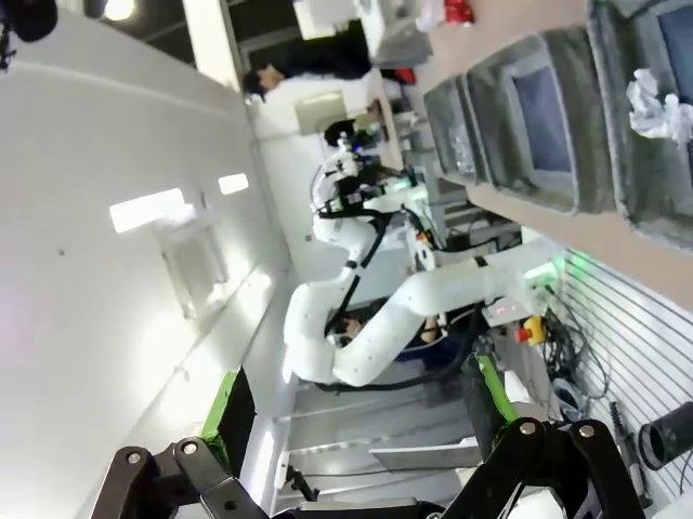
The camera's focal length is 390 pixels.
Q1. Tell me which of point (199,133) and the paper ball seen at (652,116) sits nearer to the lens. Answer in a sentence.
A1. Of point (199,133) and the paper ball seen at (652,116), the shallower in depth is the paper ball seen at (652,116).

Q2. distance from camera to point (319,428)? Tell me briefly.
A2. Point (319,428) lies at roughly 13.5 feet from the camera.

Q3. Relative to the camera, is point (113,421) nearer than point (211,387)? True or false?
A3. True

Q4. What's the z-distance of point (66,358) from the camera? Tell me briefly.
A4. Point (66,358) appears at a camera distance of 5.3 feet.

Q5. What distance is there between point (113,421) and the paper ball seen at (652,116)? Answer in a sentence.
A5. A string stretched from point (113,421) to the paper ball seen at (652,116) would measure 7.7 feet.

